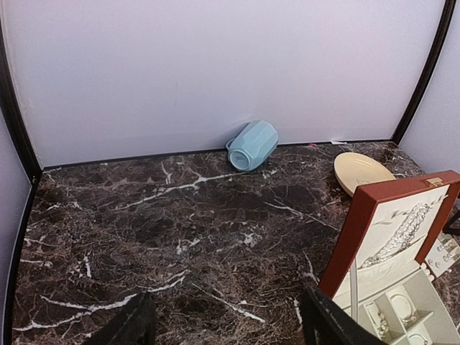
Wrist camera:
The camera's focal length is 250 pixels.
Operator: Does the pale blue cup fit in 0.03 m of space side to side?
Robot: Nope
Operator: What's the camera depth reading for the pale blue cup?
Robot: Around 0.485 m
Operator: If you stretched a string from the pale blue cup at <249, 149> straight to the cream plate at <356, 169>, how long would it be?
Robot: Around 0.314 m
